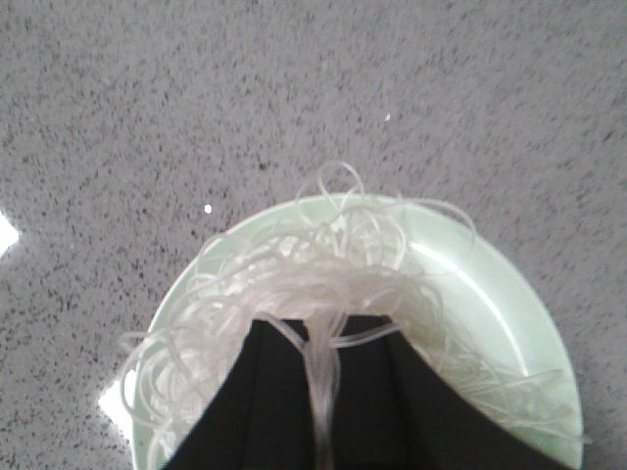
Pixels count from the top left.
The depth at the spot at pixel (601, 394) is 213 millimetres.
The spot at pixel (65, 398) is at a depth of 226 millimetres.
The spot at pixel (500, 350) sits 217 millimetres from the camera.
